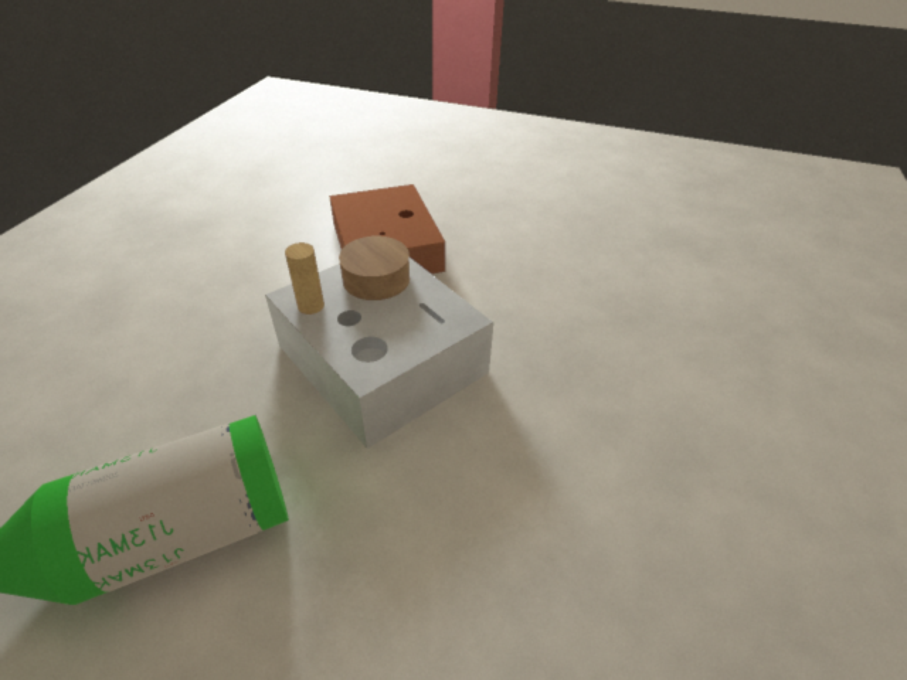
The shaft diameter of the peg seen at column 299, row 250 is 2.0 centimeters.
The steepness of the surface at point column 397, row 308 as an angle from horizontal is 0 deg.
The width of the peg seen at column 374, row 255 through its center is 5.3 centimeters.
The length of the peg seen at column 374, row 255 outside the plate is 2.3 centimeters.
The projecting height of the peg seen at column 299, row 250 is 4.9 centimeters.
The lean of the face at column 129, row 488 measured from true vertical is 80 deg.
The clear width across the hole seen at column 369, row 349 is 2.5 centimeters.
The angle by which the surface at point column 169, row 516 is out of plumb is 43 deg.
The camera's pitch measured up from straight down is 46 deg.
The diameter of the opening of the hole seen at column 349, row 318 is 1.8 centimeters.
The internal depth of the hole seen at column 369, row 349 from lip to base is 1.1 centimeters.
